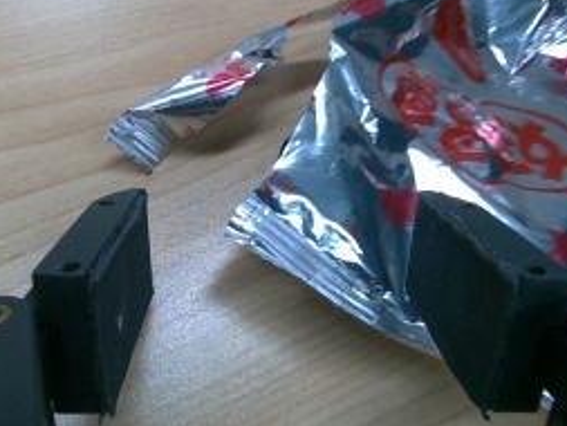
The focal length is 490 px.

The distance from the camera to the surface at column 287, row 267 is 10.0 cm.
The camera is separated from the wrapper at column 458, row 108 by 14.2 cm.
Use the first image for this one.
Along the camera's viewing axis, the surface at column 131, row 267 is 8.5 cm out.
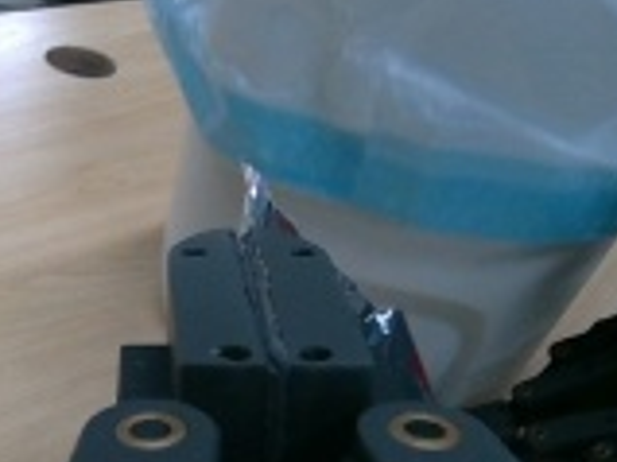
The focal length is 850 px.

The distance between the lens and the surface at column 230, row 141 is 27.3 cm.
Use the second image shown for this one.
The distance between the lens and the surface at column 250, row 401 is 8.6 cm.
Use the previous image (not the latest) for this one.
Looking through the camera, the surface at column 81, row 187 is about 11.8 cm away.
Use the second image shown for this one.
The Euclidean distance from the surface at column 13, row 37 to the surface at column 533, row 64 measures 42.6 cm.
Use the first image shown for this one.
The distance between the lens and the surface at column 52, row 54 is 13.8 cm.
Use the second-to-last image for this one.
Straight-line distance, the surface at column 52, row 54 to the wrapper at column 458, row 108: 11.7 cm.
